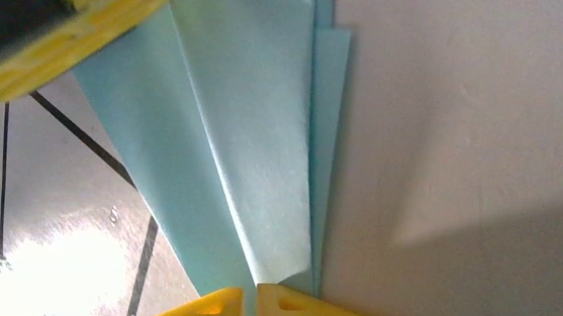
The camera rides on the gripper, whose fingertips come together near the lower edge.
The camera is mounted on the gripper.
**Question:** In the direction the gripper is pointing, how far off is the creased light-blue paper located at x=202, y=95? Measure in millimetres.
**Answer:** 23 millimetres.

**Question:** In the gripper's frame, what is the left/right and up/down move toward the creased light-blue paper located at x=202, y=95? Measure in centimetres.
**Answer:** 1.1 centimetres left, 4.4 centimetres up.

